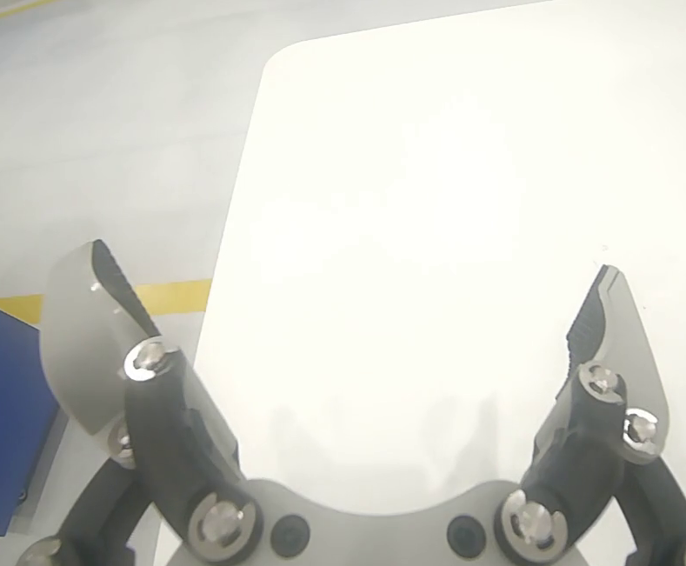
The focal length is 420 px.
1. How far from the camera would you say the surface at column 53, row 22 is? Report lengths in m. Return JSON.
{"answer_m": 2.675}
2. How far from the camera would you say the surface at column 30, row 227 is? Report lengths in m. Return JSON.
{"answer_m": 1.575}
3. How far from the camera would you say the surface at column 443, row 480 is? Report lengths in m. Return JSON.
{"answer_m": 0.233}
